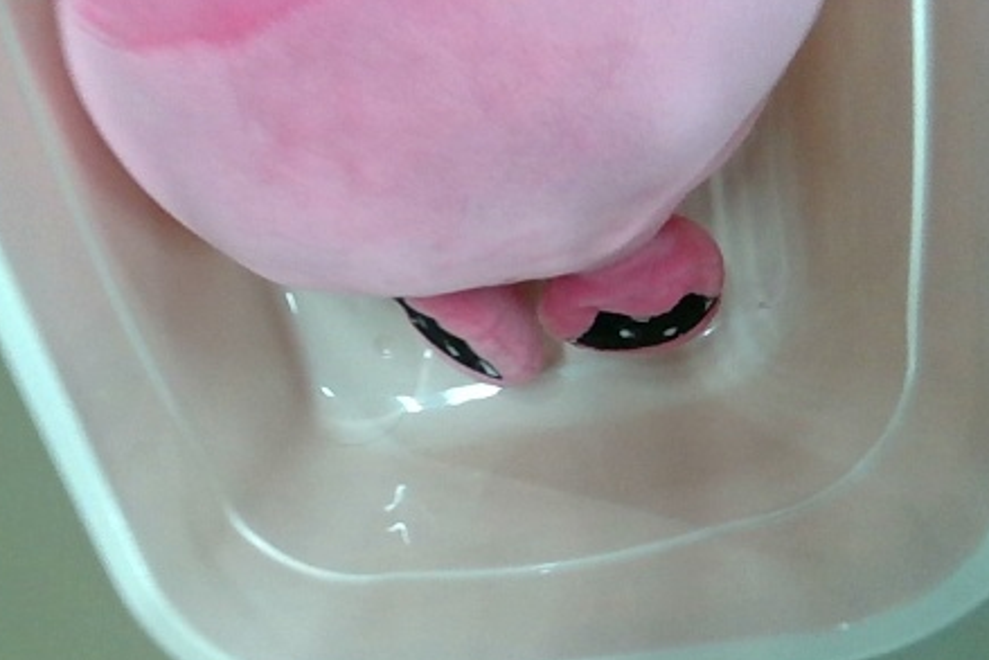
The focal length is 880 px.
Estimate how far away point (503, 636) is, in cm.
23.1
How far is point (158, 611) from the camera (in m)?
0.224
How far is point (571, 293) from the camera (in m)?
0.249
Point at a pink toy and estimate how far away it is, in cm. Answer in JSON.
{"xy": [444, 86], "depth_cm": 16.7}
